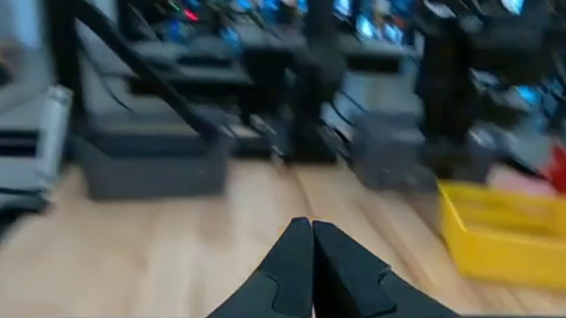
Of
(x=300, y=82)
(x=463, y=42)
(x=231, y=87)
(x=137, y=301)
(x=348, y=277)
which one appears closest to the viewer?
(x=348, y=277)

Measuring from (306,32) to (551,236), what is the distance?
0.416m

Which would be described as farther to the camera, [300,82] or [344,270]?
[300,82]

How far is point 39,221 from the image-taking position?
44.9cm

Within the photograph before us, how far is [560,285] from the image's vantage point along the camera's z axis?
401 millimetres

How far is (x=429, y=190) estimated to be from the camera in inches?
23.69

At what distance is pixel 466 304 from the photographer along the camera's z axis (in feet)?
1.241

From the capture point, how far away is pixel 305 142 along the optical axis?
0.661 meters

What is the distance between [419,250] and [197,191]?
282mm

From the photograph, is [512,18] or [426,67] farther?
[426,67]

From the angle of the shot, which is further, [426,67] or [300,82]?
[300,82]

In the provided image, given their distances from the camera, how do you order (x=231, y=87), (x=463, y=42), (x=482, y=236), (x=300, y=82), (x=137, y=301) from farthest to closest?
(x=231, y=87) > (x=300, y=82) > (x=463, y=42) > (x=482, y=236) > (x=137, y=301)

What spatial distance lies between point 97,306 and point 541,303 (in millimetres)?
408

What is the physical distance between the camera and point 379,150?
22.62 inches

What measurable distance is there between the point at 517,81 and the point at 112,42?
0.514 metres

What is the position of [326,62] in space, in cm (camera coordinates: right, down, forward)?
(6.5, -14.4, 60.9)

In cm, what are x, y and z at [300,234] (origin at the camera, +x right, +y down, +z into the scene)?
(0.4, 1.7, 9.2)

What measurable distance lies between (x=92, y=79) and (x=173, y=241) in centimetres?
32.5

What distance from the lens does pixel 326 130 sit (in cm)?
66.5

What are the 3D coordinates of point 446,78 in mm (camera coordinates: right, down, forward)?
(187, -92, 469)

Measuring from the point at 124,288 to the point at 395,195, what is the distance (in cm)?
38.4

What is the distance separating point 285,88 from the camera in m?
0.650

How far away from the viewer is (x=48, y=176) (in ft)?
1.732
